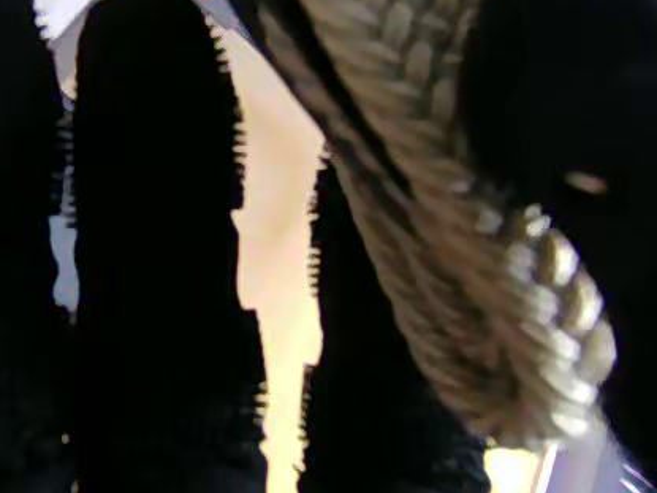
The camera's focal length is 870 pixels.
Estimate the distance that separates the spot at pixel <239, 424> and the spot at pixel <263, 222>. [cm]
36.1
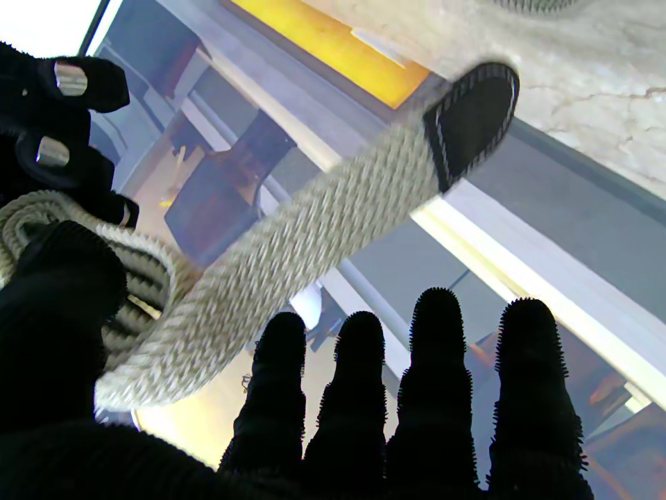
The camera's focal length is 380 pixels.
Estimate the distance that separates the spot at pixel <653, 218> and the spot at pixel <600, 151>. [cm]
7.4
